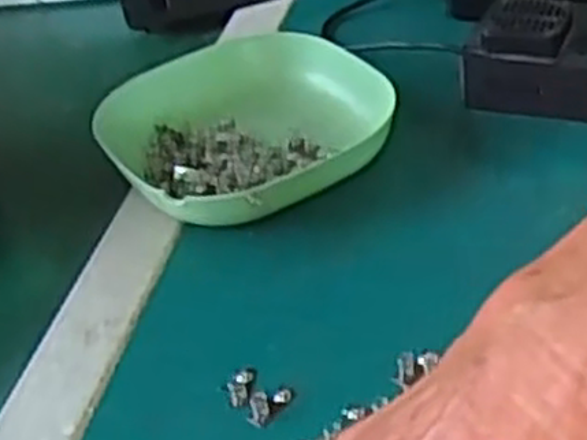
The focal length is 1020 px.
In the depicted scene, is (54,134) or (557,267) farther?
(54,134)

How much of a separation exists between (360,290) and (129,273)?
0.362ft

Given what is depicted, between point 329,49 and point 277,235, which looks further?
point 329,49

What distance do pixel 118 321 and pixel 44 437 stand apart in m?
0.07

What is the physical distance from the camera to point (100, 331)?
0.45m

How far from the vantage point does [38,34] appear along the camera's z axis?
749mm

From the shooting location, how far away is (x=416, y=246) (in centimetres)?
46.5

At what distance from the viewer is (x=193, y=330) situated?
44.0 cm

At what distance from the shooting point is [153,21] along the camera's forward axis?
2.242 ft

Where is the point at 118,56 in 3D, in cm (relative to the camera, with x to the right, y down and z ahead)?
(-11.8, -11.1, 69.3)

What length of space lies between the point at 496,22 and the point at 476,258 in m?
0.14

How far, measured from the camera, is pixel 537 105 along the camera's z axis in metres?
0.53

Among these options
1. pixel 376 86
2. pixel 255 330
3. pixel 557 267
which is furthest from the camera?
pixel 376 86

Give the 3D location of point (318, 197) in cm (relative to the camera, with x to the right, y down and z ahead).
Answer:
(1.2, -1.1, 49.1)

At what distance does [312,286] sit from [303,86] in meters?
0.15

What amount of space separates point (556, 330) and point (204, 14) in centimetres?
50.7

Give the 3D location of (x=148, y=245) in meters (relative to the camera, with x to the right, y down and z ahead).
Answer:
(-0.069, 0.012, 0.489)

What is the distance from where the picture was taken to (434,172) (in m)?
0.51

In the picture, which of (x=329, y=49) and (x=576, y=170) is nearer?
(x=576, y=170)

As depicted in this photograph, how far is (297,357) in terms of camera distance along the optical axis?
1.370ft

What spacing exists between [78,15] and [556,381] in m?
0.60

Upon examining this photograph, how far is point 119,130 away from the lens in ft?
1.80

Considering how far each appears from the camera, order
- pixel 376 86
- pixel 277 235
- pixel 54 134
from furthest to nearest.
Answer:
pixel 54 134
pixel 376 86
pixel 277 235
